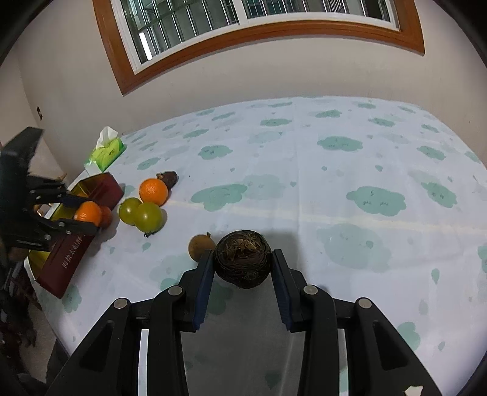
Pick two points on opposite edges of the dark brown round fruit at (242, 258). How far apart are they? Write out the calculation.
Real size ≈ 3.8 cm
Opposite edges: (242, 230), (242, 288)
Size in the image = 288 - 230 = 58 px
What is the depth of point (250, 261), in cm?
11.0
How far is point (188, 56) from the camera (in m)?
0.599
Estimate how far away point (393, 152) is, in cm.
20.3
